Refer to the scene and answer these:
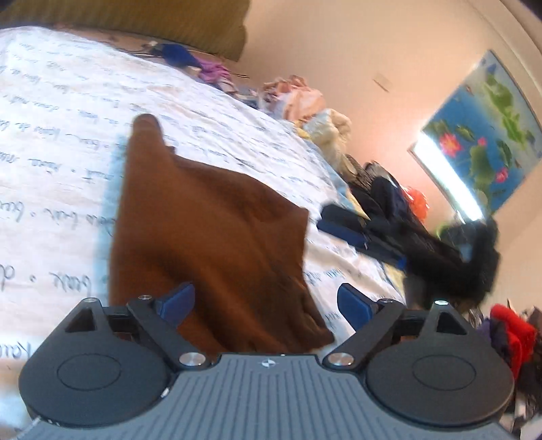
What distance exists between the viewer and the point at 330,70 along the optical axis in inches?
73.14

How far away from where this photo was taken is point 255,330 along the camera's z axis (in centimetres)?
20.0

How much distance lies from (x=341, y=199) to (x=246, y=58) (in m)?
2.095

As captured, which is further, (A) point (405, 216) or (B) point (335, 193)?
(A) point (405, 216)

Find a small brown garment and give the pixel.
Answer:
(210,237)

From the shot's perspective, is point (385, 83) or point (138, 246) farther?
point (385, 83)

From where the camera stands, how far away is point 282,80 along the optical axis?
1.104 metres

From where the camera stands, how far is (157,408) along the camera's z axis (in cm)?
4.0

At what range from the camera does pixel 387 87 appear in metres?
1.764

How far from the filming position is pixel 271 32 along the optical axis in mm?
1847

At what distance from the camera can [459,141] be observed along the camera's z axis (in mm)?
1703

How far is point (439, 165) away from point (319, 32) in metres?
1.633

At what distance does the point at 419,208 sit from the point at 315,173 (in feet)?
3.424

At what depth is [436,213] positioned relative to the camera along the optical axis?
2.056 meters

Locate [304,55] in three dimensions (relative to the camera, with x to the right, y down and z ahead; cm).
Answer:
(33.9, -153.3, 186.3)

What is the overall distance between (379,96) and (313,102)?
1.232 meters

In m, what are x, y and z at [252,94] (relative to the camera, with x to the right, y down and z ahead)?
(-0.081, -0.756, 1.300)

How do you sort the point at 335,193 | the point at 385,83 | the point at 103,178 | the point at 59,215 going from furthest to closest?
1. the point at 385,83
2. the point at 335,193
3. the point at 103,178
4. the point at 59,215
